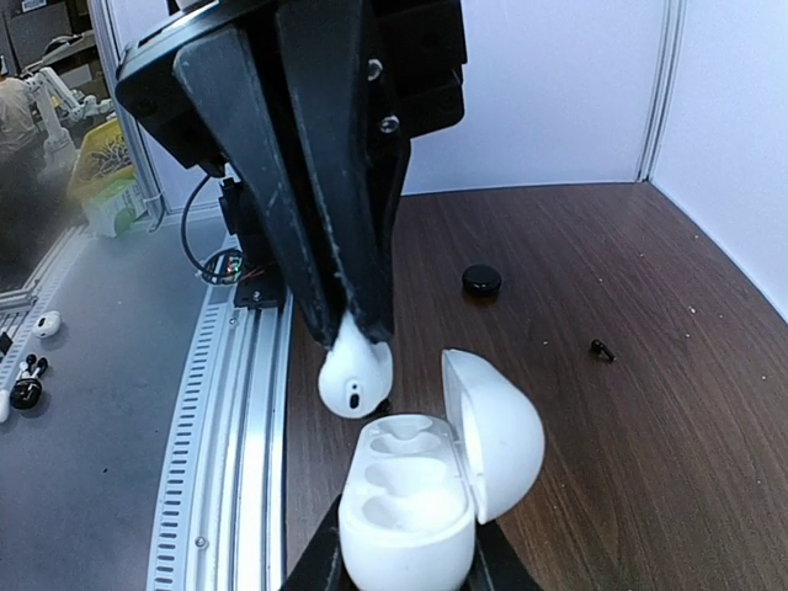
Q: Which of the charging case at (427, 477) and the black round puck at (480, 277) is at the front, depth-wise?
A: charging case
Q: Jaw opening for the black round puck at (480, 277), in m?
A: 0.048
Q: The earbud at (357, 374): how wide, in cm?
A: 1.3
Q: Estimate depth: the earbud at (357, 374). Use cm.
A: 7.5
